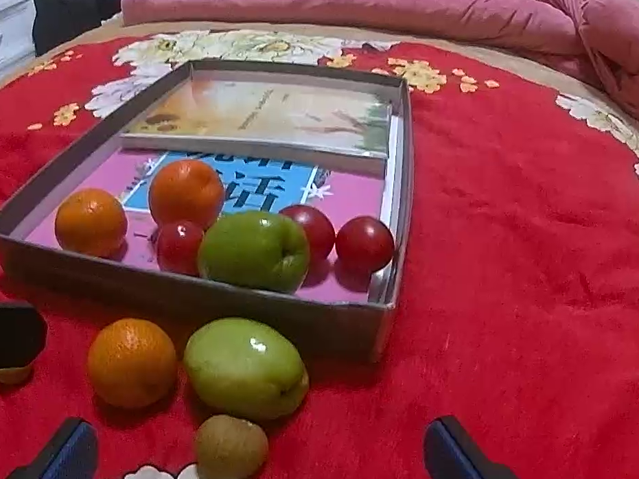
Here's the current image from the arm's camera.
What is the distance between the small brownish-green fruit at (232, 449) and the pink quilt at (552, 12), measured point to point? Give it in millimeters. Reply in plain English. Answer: In the real scene, the small brownish-green fruit at (232, 449) and the pink quilt at (552, 12) are separated by 860 mm, point to point.
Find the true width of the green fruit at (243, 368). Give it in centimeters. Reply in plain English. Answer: In reality, the green fruit at (243, 368) is 5.1 cm wide.
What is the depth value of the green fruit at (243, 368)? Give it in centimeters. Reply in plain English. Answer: The distance between the lens and the green fruit at (243, 368) is 15.3 cm.
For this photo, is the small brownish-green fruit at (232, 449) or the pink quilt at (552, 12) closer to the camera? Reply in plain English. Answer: Between the small brownish-green fruit at (232, 449) and the pink quilt at (552, 12), the lens is nearest to the small brownish-green fruit.
